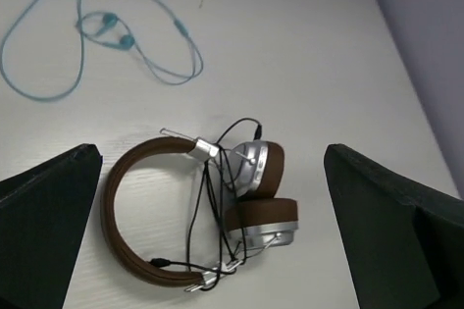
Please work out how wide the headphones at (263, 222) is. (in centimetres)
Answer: Around 19.3 cm.
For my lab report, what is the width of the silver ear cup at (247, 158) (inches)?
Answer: Around 1.5 in.
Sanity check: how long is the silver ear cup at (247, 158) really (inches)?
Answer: Around 2.3 in.
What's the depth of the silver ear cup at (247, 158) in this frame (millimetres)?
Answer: Around 407 mm.
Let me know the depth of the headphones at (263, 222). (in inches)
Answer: Around 15.0 in.
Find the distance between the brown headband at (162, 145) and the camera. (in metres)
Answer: Around 0.389 m.
